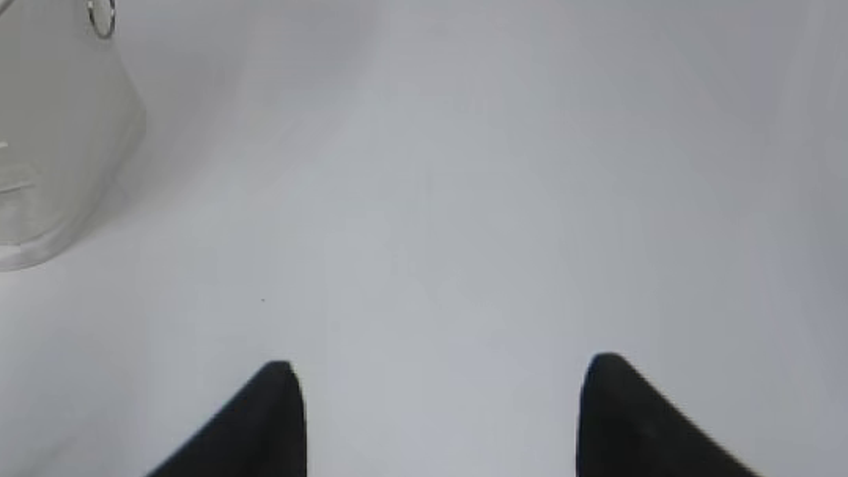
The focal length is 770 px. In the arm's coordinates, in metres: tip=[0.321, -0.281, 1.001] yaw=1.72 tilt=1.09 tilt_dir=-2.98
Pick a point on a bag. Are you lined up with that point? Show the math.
Bag: at (22, 114)
Where the gripper would land if lowered straight down: below the picture
Error right in the picture ≈ -0.193 m
Error up in the picture ≈ 0.222 m
Picture right, in the arm's axes = (cos(yaw), sin(yaw)) = (cos(1.72), sin(1.72)) = (-0.149, 0.989)
Picture up, in the arm's axes = (-sin(yaw), cos(yaw)) = (-0.989, -0.149)
Move = error right × picture right + error up × picture up = -0.193 × (-0.149, 0.989) + 0.222 × (-0.989, -0.149) = (-0.191, -0.224) m
New position = tip + move = (0.321, -0.281) + (-0.191, -0.224) = (0.130, -0.505) m
Length of the move = √((-0.191)² + (-0.224)²) = 0.294 m
Lined up (within 0.02 m)? 0.294 ≥ 0.02, so no
